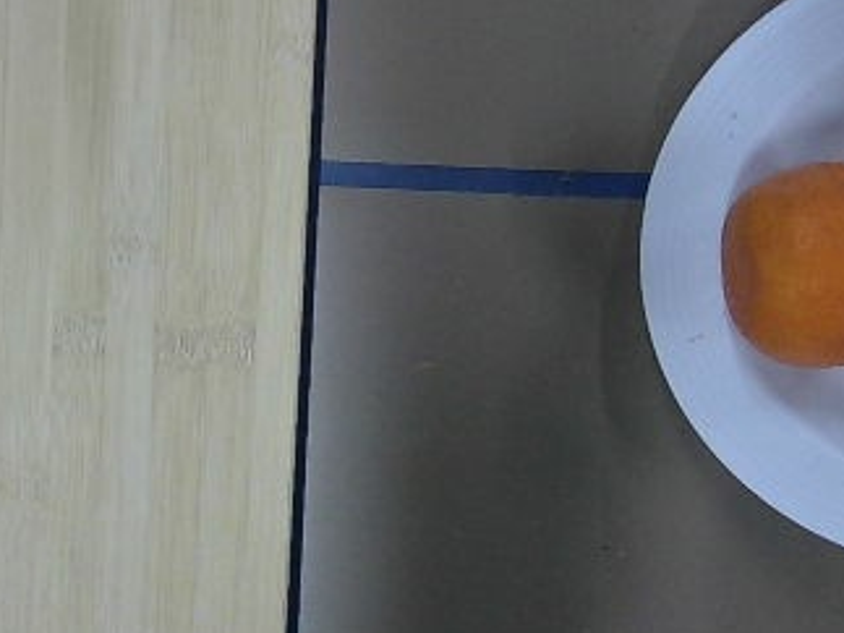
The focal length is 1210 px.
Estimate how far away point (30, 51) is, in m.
0.447
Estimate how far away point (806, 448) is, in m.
0.465
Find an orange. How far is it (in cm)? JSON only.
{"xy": [834, 257], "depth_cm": 42.8}
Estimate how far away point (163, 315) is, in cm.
46.0
